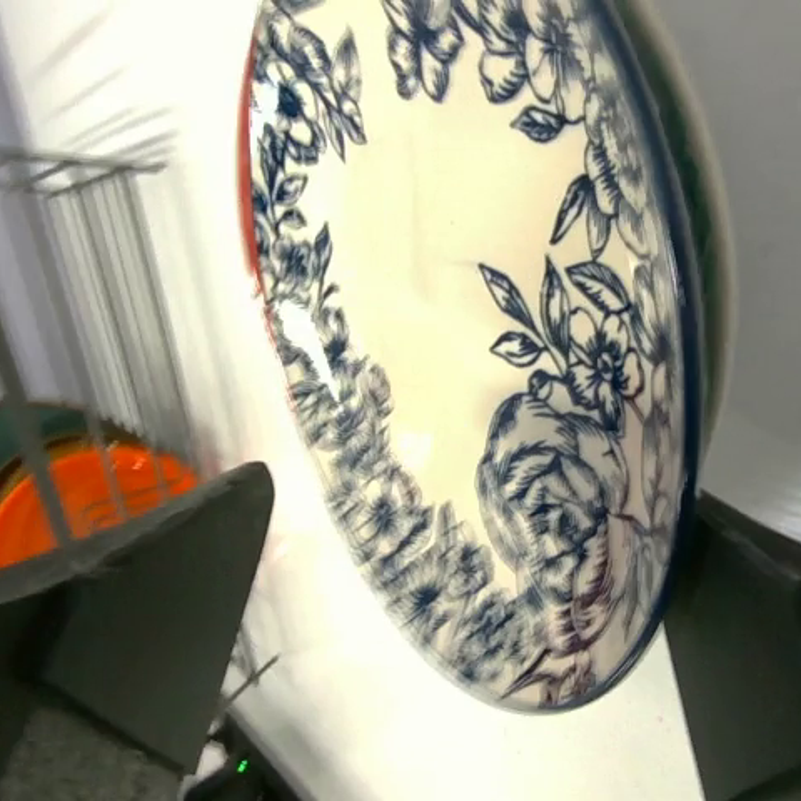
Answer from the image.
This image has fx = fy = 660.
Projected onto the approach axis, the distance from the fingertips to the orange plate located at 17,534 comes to 0.118 meters.
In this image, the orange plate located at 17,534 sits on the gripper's left.
